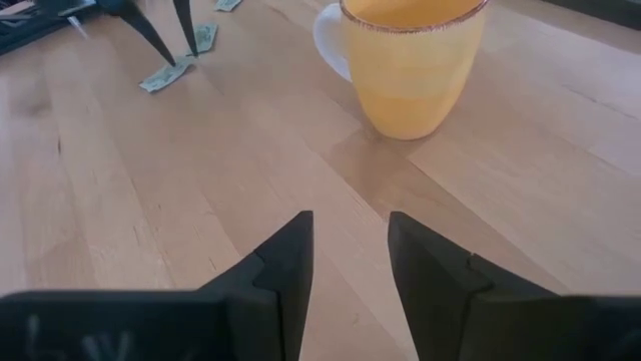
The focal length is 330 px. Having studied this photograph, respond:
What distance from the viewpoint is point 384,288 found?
0.196 metres

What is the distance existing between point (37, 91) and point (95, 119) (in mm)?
130

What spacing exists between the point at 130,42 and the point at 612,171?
0.526 m

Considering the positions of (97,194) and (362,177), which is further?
(97,194)

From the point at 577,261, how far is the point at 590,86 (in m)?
0.157

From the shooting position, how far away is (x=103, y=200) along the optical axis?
27.5 cm

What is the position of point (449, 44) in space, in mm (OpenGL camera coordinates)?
(70, 74, -178)

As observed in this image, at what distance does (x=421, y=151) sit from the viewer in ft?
0.819

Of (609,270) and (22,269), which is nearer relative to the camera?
(609,270)

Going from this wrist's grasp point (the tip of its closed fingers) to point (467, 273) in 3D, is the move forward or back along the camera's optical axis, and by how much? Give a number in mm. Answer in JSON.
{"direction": "back", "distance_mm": 43}

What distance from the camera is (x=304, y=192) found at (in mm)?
246

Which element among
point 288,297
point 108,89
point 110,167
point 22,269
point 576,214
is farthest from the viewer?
point 108,89

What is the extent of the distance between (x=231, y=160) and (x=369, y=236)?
13.3 centimetres

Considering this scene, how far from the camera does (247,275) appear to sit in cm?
6.6

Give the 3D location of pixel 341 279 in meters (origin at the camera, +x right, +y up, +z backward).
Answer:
(0.012, -0.061, -0.203)

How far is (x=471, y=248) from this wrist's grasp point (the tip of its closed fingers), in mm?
125

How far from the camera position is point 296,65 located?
1.112ft

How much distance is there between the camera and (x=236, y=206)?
248 mm

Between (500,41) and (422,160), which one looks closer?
(422,160)

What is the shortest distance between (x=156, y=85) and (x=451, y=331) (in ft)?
1.264

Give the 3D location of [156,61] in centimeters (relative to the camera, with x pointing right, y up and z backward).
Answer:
(-19.9, 14.3, -39.1)

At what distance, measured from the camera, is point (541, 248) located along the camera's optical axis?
0.637 feet

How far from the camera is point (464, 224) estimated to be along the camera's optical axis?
21.1 centimetres

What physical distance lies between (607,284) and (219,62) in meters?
0.381

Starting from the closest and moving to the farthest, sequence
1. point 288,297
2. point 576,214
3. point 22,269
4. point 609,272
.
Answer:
point 288,297 < point 609,272 < point 576,214 < point 22,269

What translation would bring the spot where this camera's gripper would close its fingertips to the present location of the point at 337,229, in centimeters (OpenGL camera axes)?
(0.0, -1.4, -11.4)

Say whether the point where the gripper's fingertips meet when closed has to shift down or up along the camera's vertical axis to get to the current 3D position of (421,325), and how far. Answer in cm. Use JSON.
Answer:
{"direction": "down", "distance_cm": 1.8}
